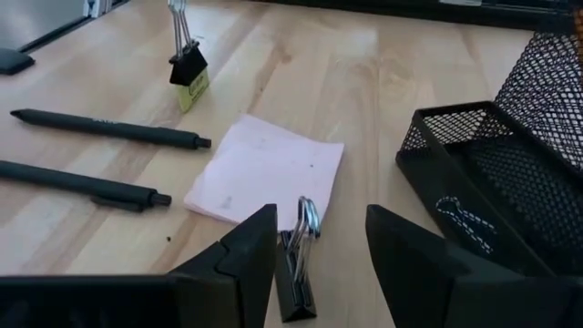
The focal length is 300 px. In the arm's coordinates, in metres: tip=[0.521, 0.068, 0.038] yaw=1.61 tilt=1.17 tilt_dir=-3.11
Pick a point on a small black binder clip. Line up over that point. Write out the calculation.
Small black binder clip: at (296, 268)
Going straight down, the gripper lands at: (313, 270)
Offset right in the picture ≈ -0.008 m
Offset up in the picture ≈ -0.008 m
Picture right, in the arm's axes = (cos(yaw), sin(yaw)) = (cos(1.61), sin(1.61)) = (-0.039, 0.999)
Picture up, in the arm's axes = (-sin(yaw), cos(yaw)) = (-0.999, -0.039)
Move = offset right × picture right + offset up × picture up = -0.008 × (-0.039, 0.999) + (-0.008) × (-0.999, -0.039) = (0.008, -0.008) m
Goal = tip + move = (0.521, 0.068) + (0.008, -0.008) = (0.529, 0.060) m
Length of the move = √(0.008² + (-0.008)²) = 0.011 m
Lined up before the move (within 0.02 m)? 0.011 < 0.02, so yes
